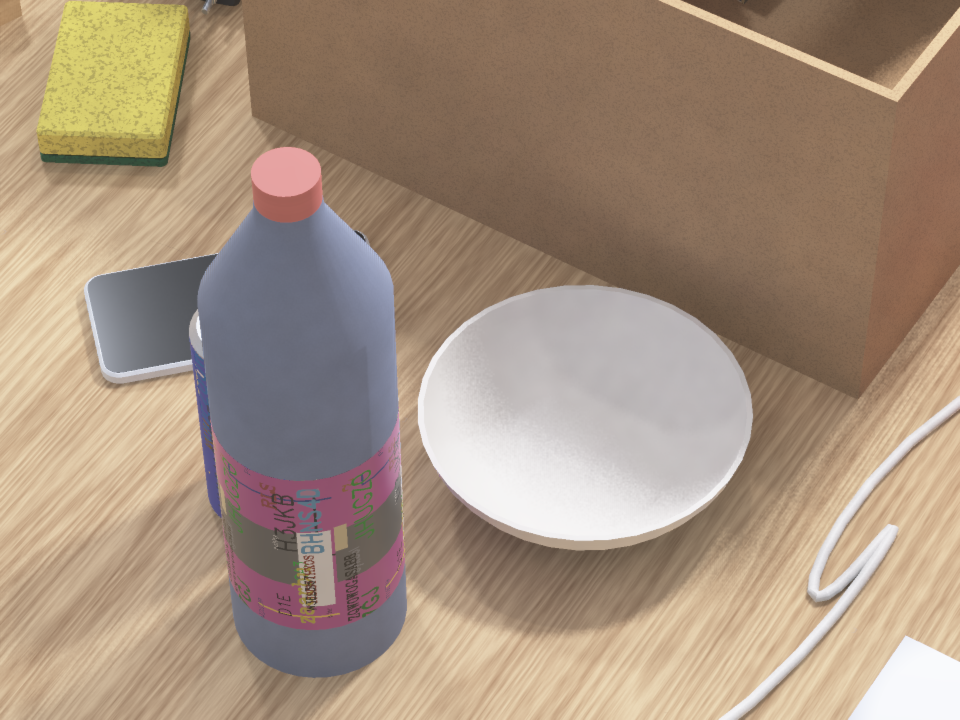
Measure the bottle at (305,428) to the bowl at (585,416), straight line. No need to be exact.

0.3 m.

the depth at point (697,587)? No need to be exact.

1.5 m.

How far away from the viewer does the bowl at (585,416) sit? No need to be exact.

1.6 m.

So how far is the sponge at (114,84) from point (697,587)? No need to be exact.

0.5 m.

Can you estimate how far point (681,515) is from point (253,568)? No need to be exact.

0.2 m.

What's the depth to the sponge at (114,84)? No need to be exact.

1.8 m.

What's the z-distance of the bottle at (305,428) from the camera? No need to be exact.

1.4 m.

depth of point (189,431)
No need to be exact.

1.6 m.

